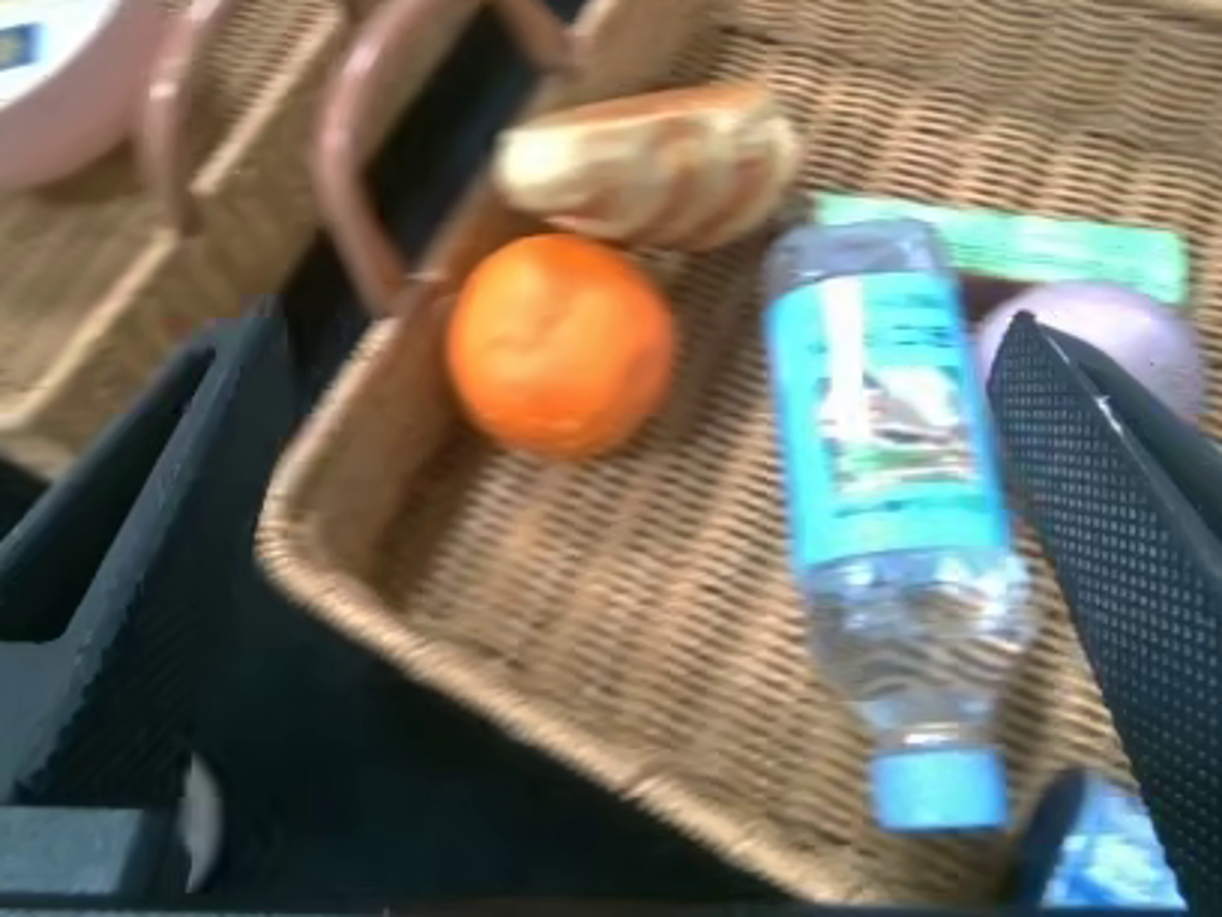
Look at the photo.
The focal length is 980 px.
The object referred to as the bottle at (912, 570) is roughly 6.8 in long.
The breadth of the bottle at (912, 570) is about 2.3 in.
